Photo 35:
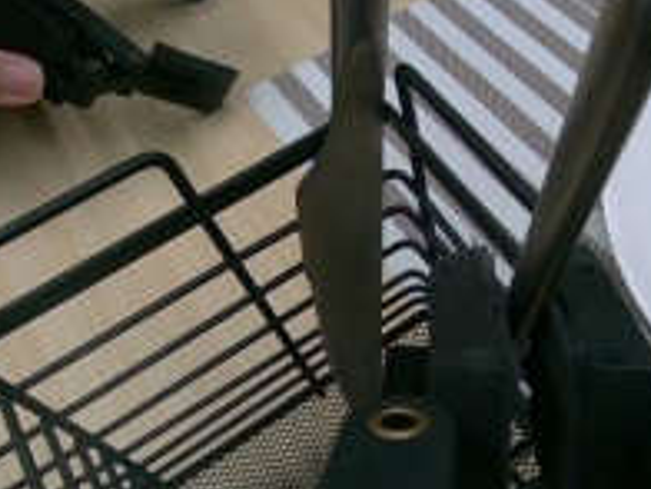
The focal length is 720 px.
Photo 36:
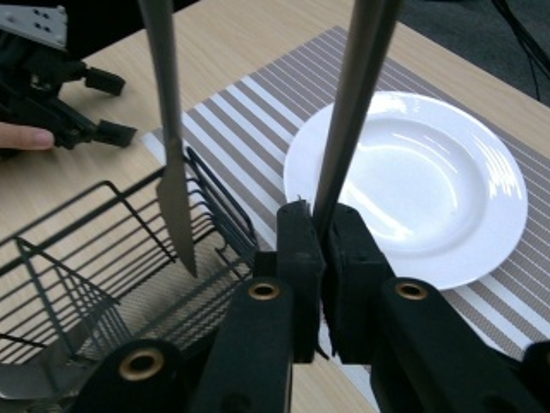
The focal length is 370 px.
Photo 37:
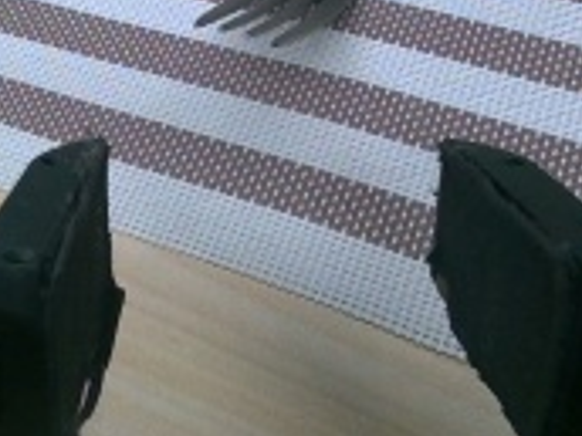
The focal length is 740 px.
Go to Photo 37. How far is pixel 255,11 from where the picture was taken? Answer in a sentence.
The picture puts pixel 255,11 at a depth of 14.5 centimeters.

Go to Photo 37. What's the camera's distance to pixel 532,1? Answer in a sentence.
Measured from the camera, pixel 532,1 is 16.4 centimeters away.

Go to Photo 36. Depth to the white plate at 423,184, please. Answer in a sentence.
The white plate at 423,184 sits 35.6 centimeters from the camera.

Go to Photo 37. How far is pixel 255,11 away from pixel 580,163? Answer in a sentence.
The estimated distance from pixel 580,163 to pixel 255,11 is 7.0 centimeters.

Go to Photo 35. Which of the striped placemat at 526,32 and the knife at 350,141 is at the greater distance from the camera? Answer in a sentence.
Out of the striped placemat at 526,32 and the knife at 350,141, the one further from the camera is the striped placemat.

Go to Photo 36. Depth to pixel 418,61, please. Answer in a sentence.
Pixel 418,61 lies at roughly 45.9 centimeters from the camera.

